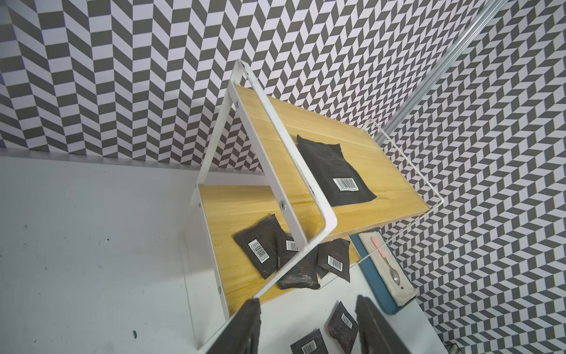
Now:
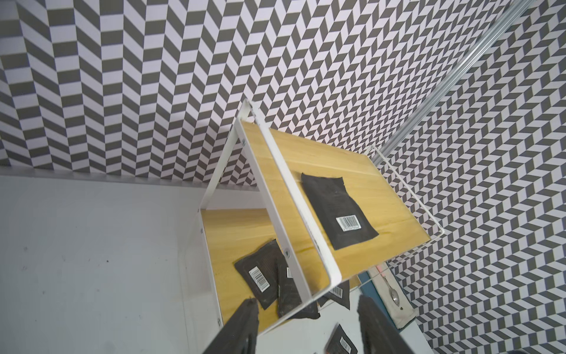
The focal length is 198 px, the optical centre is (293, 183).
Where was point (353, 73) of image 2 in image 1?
[350, 47]
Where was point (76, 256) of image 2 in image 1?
[76, 234]
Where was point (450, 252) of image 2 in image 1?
[451, 231]
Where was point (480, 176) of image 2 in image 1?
[481, 153]
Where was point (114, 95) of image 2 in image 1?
[105, 71]
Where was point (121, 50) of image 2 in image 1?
[109, 22]
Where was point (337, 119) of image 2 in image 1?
[335, 98]
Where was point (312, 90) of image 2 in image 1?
[309, 67]
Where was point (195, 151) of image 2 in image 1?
[192, 133]
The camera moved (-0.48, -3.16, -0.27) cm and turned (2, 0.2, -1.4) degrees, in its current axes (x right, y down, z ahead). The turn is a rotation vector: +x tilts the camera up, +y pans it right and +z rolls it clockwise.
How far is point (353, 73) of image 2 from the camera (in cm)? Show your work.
In image 1: (350, 47)
Lens distortion: small, but non-square pixels can throw off triangulation
Depth by eye ≈ 53.3 cm
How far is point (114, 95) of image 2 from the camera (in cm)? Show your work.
In image 1: (105, 71)
Lens distortion: small, but non-square pixels can throw off triangulation
Depth by eye ≈ 35.5 cm
